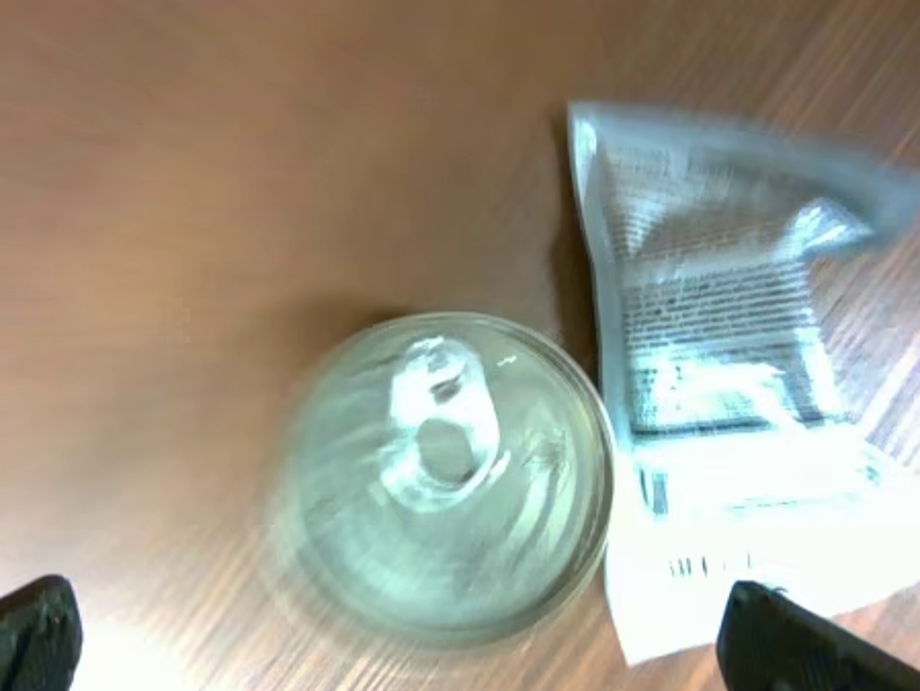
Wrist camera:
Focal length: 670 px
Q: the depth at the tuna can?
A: 16.7 cm
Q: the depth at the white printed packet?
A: 16.7 cm
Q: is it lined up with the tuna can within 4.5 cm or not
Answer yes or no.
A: yes
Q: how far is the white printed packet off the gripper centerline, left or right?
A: right by 9.0 cm
